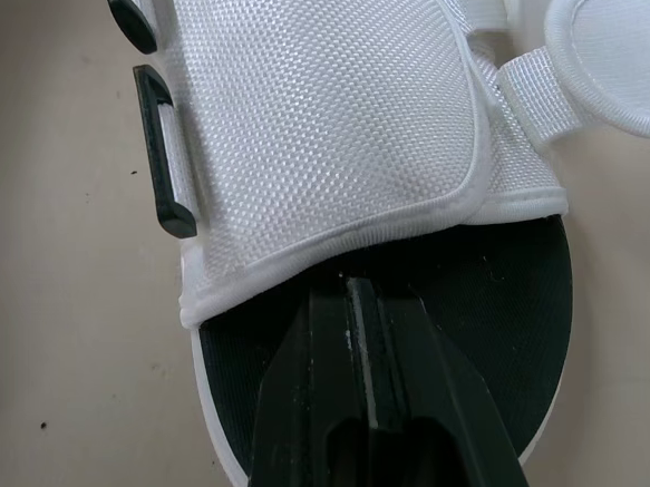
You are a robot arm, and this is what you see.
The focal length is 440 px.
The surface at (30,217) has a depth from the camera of 0.148 m.
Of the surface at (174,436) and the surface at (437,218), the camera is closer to the surface at (437,218).
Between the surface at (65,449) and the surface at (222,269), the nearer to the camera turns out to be the surface at (222,269).
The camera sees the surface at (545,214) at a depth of 0.111 m.
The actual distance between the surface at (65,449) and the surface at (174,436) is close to 0.029 m.
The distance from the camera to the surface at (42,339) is 0.127 m.
